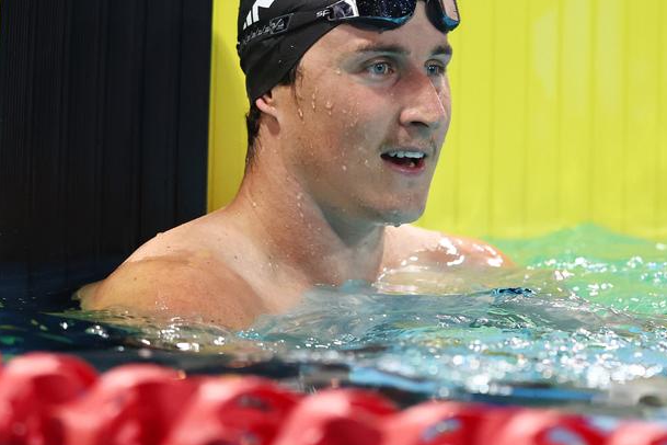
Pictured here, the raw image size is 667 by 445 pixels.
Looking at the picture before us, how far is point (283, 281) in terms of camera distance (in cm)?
642

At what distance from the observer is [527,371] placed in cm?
460

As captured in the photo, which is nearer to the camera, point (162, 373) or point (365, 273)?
point (162, 373)

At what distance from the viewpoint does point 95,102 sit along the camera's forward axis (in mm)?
9865

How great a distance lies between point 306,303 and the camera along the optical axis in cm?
630

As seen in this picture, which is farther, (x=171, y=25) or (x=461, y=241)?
(x=171, y=25)

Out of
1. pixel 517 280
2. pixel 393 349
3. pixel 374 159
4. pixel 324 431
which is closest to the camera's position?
pixel 324 431

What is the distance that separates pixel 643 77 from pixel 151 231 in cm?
217

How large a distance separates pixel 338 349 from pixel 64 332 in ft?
2.36

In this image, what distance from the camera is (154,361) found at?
463cm

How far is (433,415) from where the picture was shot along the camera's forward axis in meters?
3.49

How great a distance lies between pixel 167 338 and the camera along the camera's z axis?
16.8 feet

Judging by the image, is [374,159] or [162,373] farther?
[374,159]

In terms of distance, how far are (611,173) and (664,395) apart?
5782 millimetres

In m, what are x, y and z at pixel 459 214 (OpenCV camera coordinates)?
(0.54, -0.04, 10.17)

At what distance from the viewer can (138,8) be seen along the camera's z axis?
1001 cm

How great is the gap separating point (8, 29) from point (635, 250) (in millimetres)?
2725

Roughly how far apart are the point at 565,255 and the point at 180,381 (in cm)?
558

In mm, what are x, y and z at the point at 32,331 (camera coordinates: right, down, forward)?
(-706, 256, 5582)

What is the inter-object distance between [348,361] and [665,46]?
5543 mm

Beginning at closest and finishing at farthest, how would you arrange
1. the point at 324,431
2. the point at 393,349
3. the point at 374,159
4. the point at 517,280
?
the point at 324,431
the point at 393,349
the point at 374,159
the point at 517,280

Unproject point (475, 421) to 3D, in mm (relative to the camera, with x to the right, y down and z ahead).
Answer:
(209, 291, 3485)

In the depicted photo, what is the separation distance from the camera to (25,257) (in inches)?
382
